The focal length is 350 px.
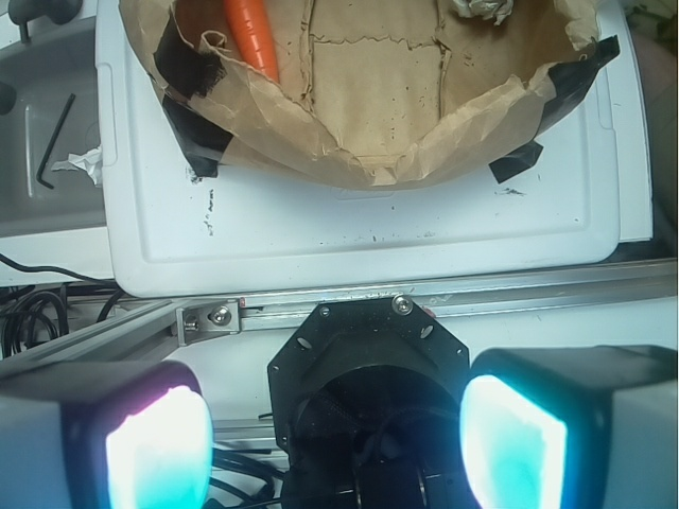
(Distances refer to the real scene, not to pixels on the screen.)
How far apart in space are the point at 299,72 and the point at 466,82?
0.13 meters

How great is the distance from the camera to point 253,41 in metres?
0.26

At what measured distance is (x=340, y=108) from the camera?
0.27 m

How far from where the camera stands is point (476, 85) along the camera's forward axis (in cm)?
25.5

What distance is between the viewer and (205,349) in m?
0.29

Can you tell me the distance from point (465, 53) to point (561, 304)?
21.2 centimetres

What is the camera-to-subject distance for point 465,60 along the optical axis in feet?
0.84

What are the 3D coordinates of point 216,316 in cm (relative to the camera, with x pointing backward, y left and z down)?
(-27.9, 8.4, 4.6)

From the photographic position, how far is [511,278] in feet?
0.90

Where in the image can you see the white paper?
(483, 7)

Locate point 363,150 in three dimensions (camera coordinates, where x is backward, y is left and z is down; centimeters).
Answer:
(-26.6, -3.1, -8.3)

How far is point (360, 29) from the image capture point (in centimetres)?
26.5

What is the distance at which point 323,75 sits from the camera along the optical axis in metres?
0.27

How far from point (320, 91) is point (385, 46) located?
0.06 m

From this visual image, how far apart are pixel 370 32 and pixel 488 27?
0.09m
